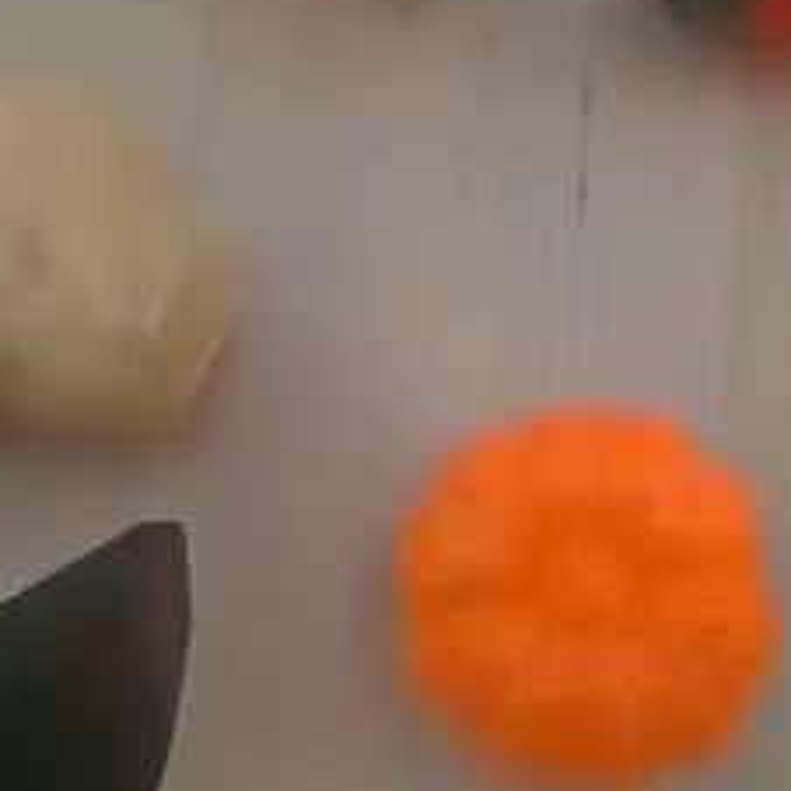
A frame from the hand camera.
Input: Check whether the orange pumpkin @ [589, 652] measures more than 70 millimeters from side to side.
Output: no
